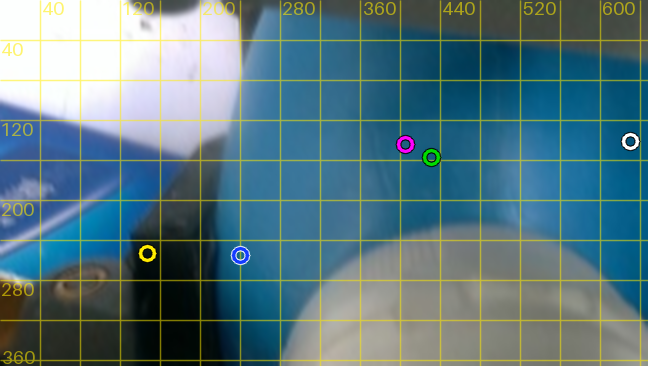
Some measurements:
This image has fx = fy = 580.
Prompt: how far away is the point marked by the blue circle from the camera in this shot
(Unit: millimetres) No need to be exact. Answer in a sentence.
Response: The range from the camera to the point marked by the blue circle is 77 millimeters.

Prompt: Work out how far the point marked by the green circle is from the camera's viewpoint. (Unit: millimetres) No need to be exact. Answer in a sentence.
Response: Looking through the camera, the point marked by the green circle is about 67 millimeters away.

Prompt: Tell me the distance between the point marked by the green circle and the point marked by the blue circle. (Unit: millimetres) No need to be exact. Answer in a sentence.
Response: The point marked by the green circle and the point marked by the blue circle are 28 millimeters apart.

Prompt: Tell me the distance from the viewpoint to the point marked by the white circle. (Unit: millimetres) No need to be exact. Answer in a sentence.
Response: The distance from the camera to the point marked by the white circle is 72 millimeters.

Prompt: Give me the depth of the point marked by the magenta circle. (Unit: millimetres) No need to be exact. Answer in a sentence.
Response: From where the picture was taken, the point marked by the magenta circle is about 68 millimeters away.

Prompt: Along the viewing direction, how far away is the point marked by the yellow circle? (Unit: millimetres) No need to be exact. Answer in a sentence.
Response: Measured from the camera, the point marked by the yellow circle is 79 millimeters away.

